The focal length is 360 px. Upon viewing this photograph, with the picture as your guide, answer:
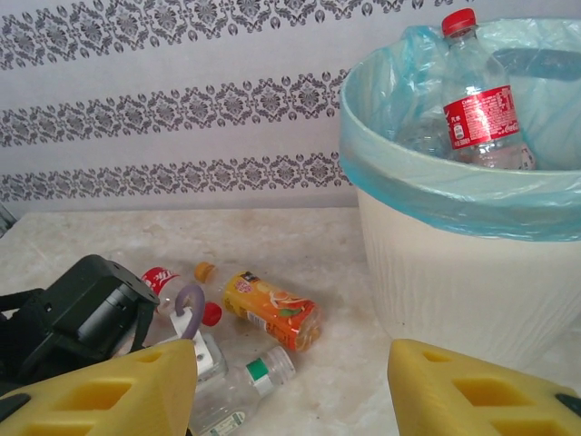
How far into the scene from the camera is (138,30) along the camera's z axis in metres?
0.501

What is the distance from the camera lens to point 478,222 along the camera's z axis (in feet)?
0.740

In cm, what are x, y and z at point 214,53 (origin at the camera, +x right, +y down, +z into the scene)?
(-10.9, -24.1, 50.8)

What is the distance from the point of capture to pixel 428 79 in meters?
0.385

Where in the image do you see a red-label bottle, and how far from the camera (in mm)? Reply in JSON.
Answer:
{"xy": [477, 109], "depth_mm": 335}

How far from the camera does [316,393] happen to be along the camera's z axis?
0.417m

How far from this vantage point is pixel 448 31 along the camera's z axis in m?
0.350

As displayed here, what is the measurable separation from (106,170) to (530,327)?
713 millimetres

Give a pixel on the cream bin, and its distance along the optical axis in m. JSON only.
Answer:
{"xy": [454, 272], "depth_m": 0.277}

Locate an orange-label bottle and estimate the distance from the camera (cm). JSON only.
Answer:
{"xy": [272, 311], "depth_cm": 44.0}

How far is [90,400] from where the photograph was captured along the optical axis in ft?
0.232

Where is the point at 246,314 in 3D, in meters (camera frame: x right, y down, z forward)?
(-0.058, 0.121, 0.466)

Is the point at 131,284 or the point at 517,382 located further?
the point at 131,284

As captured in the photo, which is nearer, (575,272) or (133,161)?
(575,272)

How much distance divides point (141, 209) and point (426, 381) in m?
0.763

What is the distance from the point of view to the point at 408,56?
0.371 meters

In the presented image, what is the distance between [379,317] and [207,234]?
1.127ft

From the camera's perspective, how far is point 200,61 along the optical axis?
519 mm

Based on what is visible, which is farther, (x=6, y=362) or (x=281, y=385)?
(x=281, y=385)

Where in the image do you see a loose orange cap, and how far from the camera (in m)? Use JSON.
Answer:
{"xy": [205, 270], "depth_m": 0.532}

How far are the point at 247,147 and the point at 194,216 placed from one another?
18.5 cm
